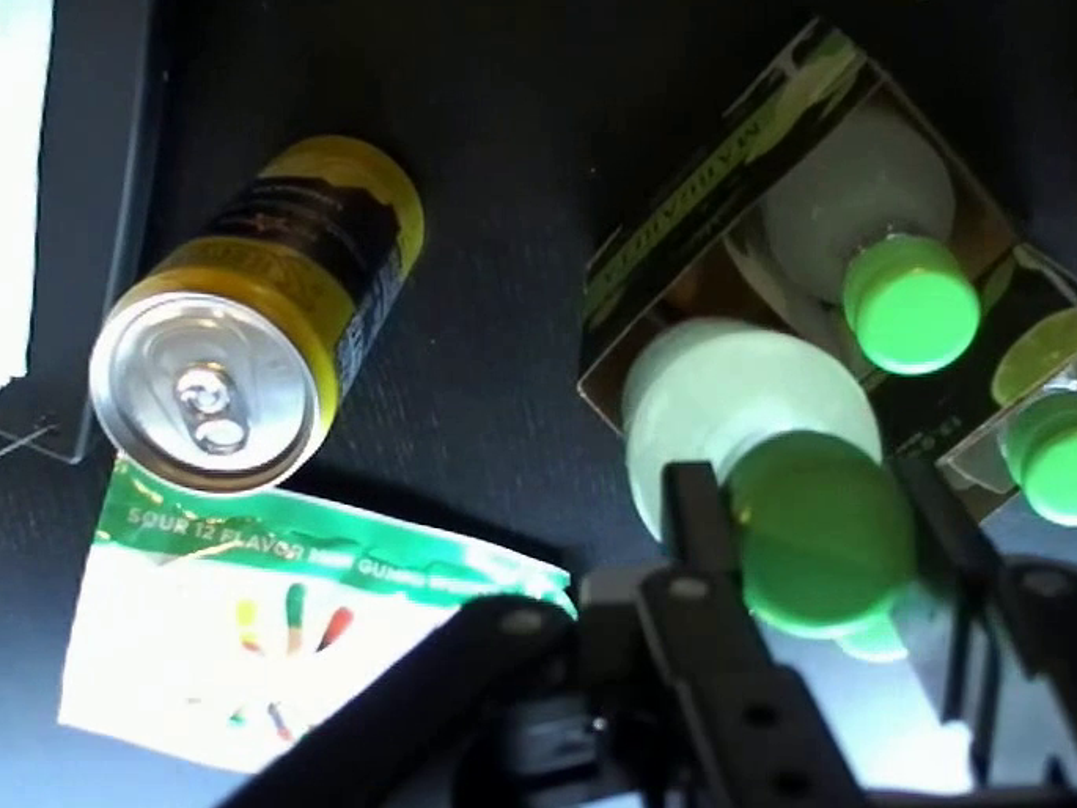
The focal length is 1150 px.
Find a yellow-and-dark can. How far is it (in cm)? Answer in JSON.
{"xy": [238, 335], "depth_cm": 26.9}
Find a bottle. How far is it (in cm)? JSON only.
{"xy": [860, 205], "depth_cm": 28.6}
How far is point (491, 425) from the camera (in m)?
0.44
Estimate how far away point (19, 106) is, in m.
0.34
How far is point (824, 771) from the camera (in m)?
0.09
